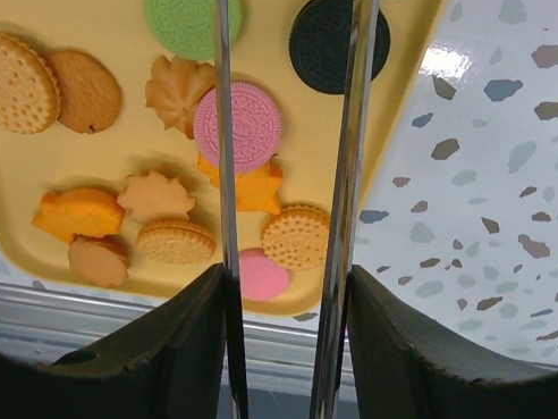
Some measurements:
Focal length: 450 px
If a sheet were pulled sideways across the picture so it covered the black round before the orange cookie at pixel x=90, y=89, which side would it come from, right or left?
right
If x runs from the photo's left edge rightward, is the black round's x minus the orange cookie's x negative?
no
